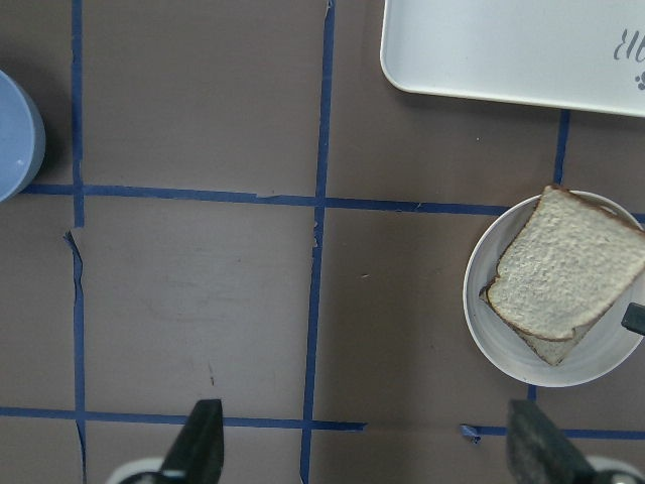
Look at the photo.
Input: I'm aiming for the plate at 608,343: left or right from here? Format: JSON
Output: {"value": "right"}
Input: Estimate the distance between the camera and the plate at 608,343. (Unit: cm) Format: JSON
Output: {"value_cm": 49.3}
